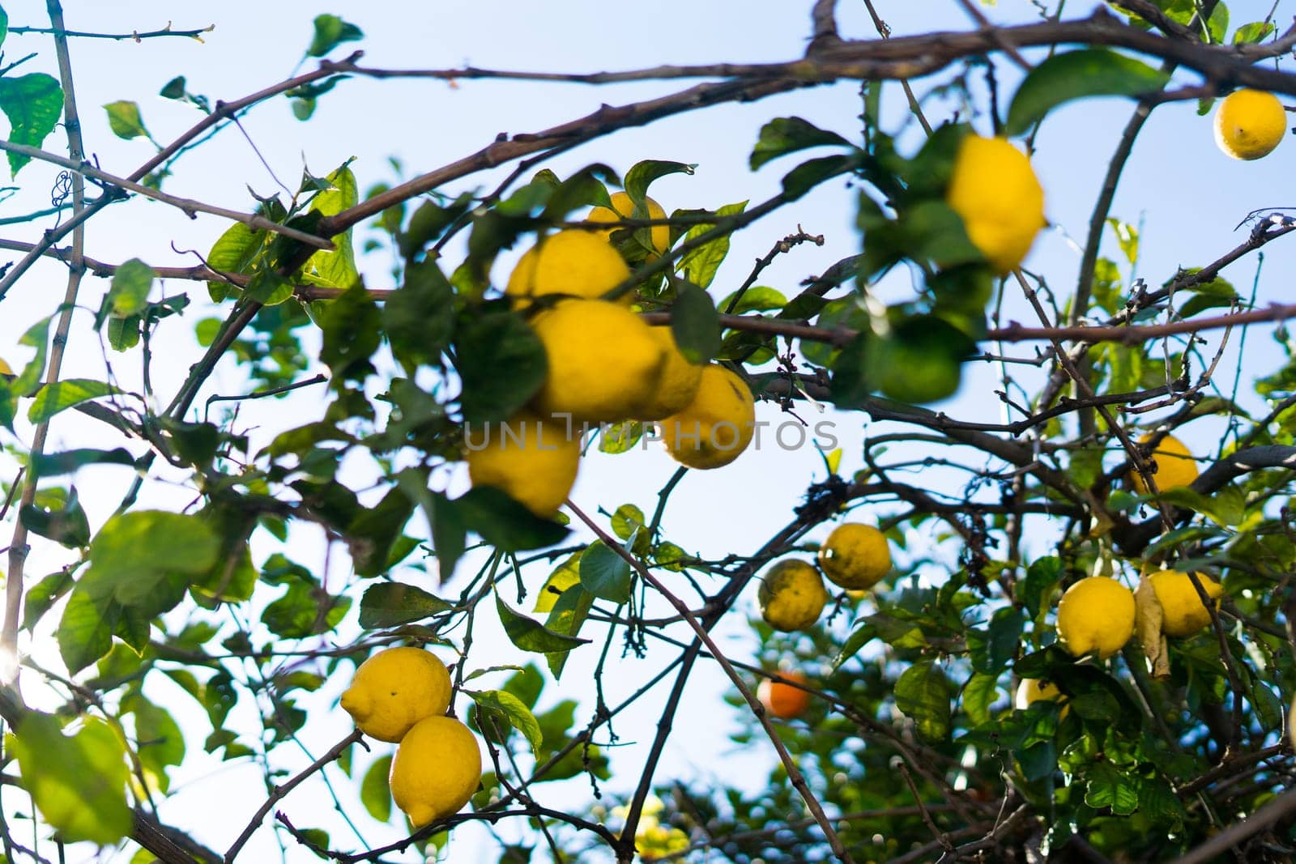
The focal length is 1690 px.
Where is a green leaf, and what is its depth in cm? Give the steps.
Position in the image: (1079, 83)
Endpoints: (1012, 101), (1166, 73)
Size in pixels = sqrt((1166 - 1012)^2 + (101 - 73)^2) = 157 px
True size: about 8.6 cm
Distance from the camera = focal length * true size / size in pixels = 1690 * 8.6 / 157 = 92.6 cm
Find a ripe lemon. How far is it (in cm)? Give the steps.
Position in the image: (596, 360)
Endpoints: (537, 315), (648, 402)
Size in pixels = sqrt((648 - 537)^2 + (402 - 315)^2) = 141 px
True size: about 8.0 cm
Distance from the camera = focal length * true size / size in pixels = 1690 * 8.0 / 141 = 95.9 cm
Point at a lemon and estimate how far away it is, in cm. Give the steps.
Position in the image: (997, 200)
Endpoints: (978, 135), (1016, 267)
Size in pixels = sqrt((1016 - 978)^2 + (267 - 135)^2) = 137 px
True size: about 7.6 cm
Distance from the camera = focal length * true size / size in pixels = 1690 * 7.6 / 137 = 93.8 cm
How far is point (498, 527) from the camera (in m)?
0.929
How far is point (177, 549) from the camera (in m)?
0.933
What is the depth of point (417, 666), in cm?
129.5
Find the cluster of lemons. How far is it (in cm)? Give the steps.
Position in the image: (604, 371)
Endpoints: (560, 505), (596, 207)
Size in pixels = sqrt((596 - 560)^2 + (505 - 207)^2) = 300 px
True size: about 17.6 cm
Distance from the camera = focal length * true size / size in pixels = 1690 * 17.6 / 300 = 99.1 cm
